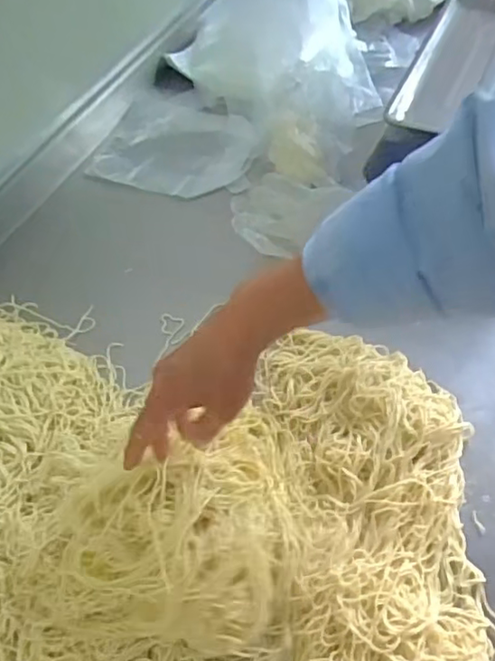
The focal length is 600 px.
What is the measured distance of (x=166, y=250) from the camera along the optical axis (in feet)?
2.676

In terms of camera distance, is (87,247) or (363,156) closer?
(87,247)

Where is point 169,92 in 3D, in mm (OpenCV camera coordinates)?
(-121, -375, 1035)

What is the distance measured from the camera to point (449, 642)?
0.457 m

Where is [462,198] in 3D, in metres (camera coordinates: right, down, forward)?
(0.127, -0.077, 0.354)

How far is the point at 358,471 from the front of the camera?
1.799ft

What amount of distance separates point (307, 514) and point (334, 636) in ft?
0.354

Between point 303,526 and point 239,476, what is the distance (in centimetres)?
7.2

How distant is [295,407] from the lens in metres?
0.622

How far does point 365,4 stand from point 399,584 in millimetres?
1029

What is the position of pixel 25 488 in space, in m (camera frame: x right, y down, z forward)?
(-0.210, 0.152, 0.584)

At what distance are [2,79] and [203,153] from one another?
0.931 ft

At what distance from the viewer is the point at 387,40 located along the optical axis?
110.2 centimetres

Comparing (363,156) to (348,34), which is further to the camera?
(348,34)

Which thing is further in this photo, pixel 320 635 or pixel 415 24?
pixel 415 24

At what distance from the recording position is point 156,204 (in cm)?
86.7

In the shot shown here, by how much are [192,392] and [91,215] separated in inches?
17.85

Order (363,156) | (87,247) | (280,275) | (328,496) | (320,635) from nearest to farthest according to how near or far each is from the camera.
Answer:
1. (280,275)
2. (320,635)
3. (328,496)
4. (87,247)
5. (363,156)

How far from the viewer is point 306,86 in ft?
2.843

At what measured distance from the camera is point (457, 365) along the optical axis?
639 mm

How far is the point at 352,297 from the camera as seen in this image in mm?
406

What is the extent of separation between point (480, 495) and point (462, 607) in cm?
11.1

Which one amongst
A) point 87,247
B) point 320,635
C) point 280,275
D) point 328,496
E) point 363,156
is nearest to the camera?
point 280,275
